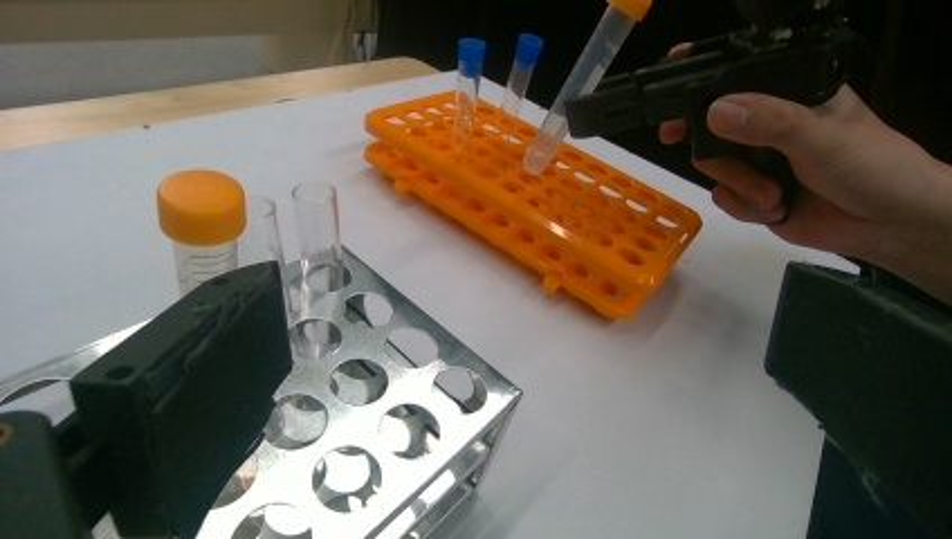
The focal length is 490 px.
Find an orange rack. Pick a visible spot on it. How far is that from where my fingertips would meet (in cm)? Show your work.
Where the fingertips would meet: pixel (519, 278), depth ≈ 11.2 cm
Orange rack: pixel (582, 223), depth ≈ 31.8 cm
Ahead = object depth − fingertip depth = 31.8 − 11.2 = 20.6 cm
Right of the fingertips ≈ 6.0 cm
Down from the fingertips ≈ -3.2 cm
Straight-line distance = √(ahead² + right² + down²) = √(20.6² + 6.0² + (-3.2)²) = 21.7 cm
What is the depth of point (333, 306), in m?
0.180
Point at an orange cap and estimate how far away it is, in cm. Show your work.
Location: (200, 194)
Edge pixels: (202, 171), (202, 245)
Apparent size = 245 − 171 = 74 px
True size ≈ 2.1 cm
Depth = focal length × true size ÷ apparent size = 490 × 2.1 ÷ 74 = 13.9 cm
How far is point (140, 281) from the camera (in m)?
0.262
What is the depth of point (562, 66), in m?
1.216
